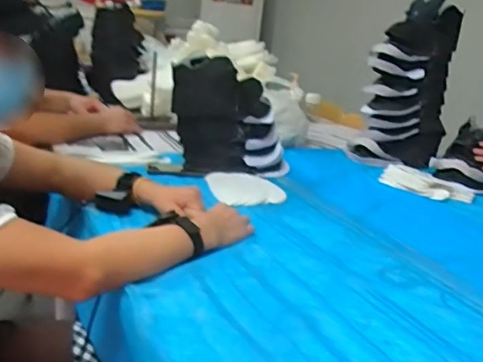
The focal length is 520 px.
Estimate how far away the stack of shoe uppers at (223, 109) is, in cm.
122.4
